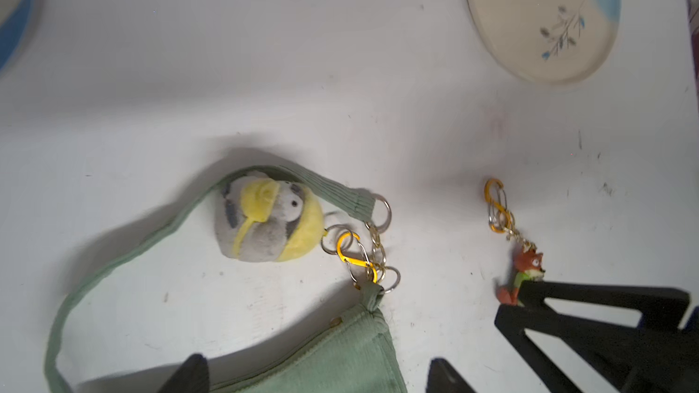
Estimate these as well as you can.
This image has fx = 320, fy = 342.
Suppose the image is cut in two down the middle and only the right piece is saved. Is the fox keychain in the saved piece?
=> yes
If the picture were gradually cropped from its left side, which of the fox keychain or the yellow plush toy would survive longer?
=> the fox keychain
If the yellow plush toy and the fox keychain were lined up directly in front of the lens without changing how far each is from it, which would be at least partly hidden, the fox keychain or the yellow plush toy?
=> the fox keychain
